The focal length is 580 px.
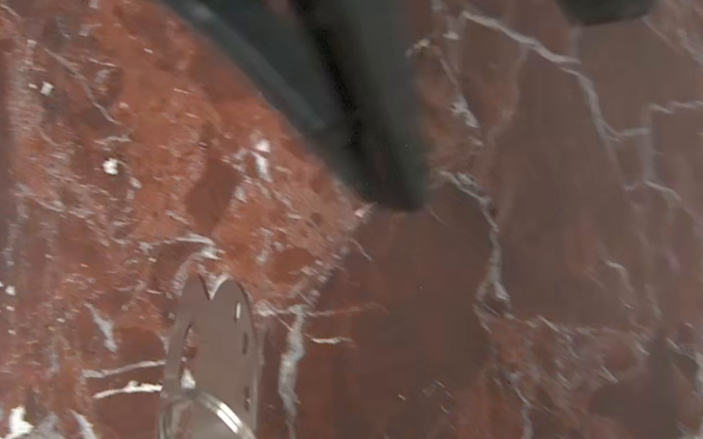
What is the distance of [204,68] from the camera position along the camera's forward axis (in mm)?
271

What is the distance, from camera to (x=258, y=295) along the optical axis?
273 millimetres

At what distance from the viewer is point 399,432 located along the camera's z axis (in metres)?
0.30

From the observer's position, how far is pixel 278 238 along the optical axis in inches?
11.02

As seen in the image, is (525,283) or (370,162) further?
(525,283)

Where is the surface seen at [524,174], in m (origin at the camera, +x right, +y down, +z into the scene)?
(0.094, -0.024, 0.351)

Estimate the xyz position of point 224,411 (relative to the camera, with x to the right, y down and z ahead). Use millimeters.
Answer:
(-59, 81, 258)

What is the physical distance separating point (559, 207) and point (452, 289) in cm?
8.6

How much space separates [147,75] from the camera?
0.847 ft

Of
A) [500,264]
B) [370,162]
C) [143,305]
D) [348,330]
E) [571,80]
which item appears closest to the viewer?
[370,162]

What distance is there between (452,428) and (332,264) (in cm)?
10.2

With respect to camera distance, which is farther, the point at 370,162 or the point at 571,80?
the point at 571,80

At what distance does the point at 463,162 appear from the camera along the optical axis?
33.3 cm

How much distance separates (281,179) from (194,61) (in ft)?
0.22

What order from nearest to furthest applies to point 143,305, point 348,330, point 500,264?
1. point 143,305
2. point 348,330
3. point 500,264

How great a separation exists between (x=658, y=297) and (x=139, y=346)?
1.009ft

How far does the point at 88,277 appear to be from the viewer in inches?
9.39

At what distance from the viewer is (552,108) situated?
0.37 meters

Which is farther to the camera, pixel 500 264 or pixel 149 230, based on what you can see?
pixel 500 264

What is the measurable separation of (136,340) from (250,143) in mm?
101

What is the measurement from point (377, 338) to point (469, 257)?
0.223ft

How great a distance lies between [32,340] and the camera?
226mm

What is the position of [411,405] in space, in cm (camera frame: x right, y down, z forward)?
(2.7, 8.7, 30.4)
